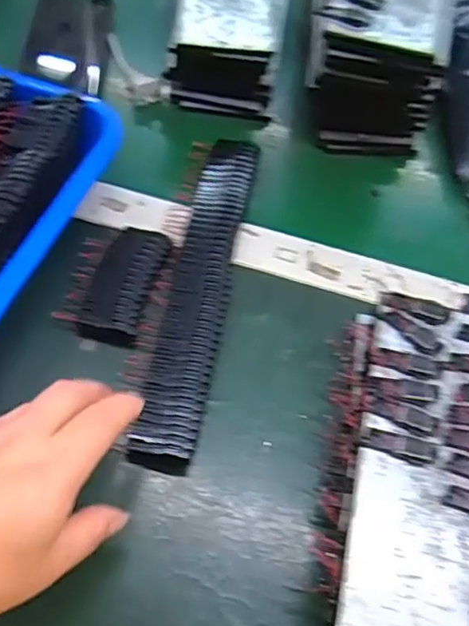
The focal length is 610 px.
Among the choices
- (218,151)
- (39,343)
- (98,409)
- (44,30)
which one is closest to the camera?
(98,409)

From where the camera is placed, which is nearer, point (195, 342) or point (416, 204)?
point (195, 342)

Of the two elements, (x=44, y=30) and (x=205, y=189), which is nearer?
(x=205, y=189)

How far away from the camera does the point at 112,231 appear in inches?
17.35

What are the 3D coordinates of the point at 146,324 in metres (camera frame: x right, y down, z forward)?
(-0.058, 0.008, 0.401)

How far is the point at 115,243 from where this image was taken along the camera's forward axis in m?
0.436

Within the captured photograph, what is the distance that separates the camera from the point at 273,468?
1.187 feet

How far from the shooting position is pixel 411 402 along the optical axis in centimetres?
33.9

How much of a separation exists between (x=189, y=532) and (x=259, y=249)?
0.699 ft

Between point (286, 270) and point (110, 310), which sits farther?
point (286, 270)

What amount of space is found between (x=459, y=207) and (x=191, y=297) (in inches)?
10.57

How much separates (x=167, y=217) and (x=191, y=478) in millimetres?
203

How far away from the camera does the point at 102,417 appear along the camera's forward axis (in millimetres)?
283

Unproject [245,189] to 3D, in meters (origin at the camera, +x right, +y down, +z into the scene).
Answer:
(0.007, -0.093, 0.480)

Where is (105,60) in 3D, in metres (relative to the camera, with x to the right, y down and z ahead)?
(-0.122, -0.237, 0.592)

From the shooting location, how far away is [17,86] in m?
0.458

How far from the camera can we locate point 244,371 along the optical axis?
0.402m

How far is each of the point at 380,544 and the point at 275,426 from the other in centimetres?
10.5

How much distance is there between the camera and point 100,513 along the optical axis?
286 mm

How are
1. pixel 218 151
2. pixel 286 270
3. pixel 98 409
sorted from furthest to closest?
pixel 218 151, pixel 286 270, pixel 98 409

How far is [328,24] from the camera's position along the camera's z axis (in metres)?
0.457

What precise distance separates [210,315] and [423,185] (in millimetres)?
260

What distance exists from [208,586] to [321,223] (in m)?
0.366
